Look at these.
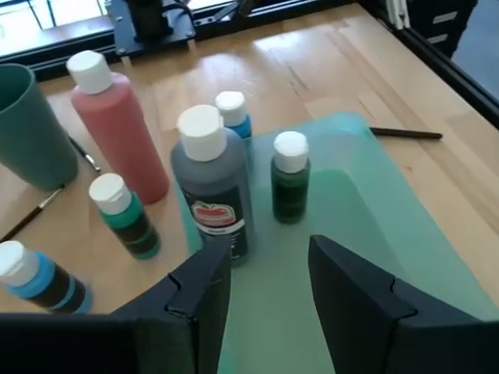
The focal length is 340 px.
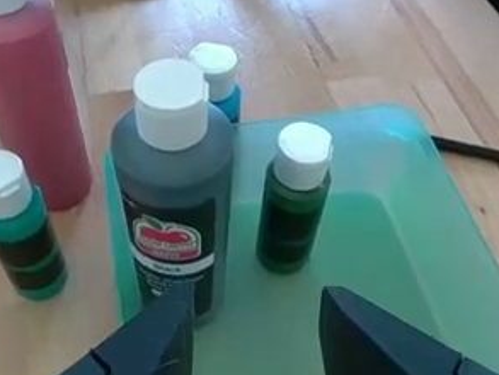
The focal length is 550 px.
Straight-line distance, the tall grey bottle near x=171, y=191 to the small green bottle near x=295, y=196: 94 millimeters.
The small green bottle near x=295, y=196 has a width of 32 millimeters.
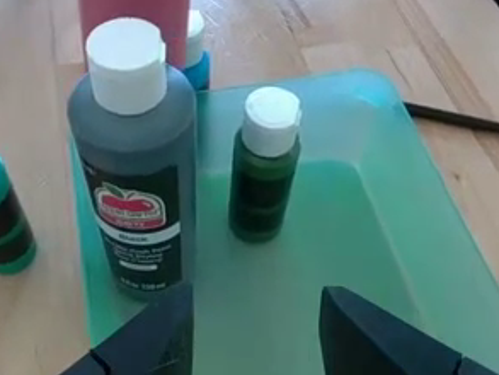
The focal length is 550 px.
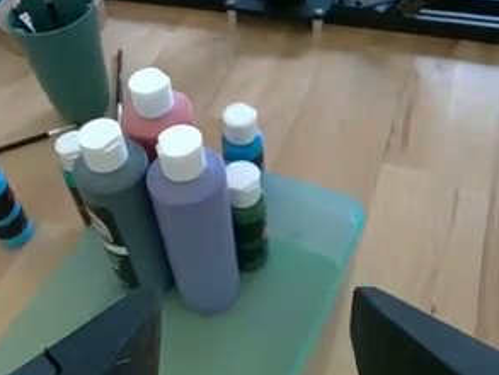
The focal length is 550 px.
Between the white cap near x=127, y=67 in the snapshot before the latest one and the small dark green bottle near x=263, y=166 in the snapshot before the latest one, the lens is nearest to the white cap.
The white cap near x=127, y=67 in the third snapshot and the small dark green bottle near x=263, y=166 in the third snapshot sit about 112 millimeters from each other.
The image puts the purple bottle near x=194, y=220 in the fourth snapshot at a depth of 342 millimeters.
